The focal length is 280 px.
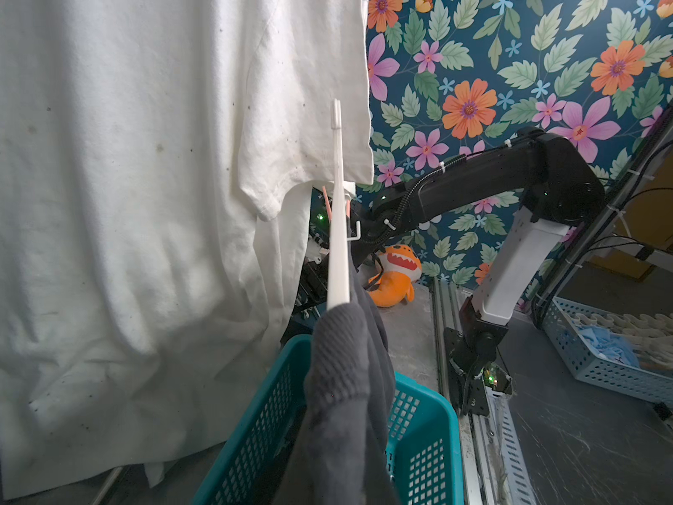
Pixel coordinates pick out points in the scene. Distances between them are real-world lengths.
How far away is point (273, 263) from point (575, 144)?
0.754m

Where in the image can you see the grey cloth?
(345, 393)

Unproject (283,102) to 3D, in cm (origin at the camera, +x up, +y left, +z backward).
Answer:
(13.7, 5.1, -27.6)

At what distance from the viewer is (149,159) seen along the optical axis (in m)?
0.274

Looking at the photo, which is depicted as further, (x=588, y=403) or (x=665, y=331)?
(x=665, y=331)

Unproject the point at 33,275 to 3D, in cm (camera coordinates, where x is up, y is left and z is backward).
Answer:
(-2.0, 29.5, -28.0)

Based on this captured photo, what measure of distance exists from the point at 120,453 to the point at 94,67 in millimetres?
374

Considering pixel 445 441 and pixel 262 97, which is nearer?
pixel 262 97

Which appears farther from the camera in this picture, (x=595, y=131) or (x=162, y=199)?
(x=595, y=131)

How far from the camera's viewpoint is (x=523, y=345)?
2.397ft

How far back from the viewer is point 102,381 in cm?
32.9

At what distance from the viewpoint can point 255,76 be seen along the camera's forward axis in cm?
25.1

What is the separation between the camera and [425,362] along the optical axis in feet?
1.991

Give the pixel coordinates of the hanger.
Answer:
[337,218]

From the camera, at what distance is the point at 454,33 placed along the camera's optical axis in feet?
2.043

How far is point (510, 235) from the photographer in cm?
43.7

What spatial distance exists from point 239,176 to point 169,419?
0.298m

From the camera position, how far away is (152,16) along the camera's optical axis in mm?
228

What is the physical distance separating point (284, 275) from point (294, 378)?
5.91 inches
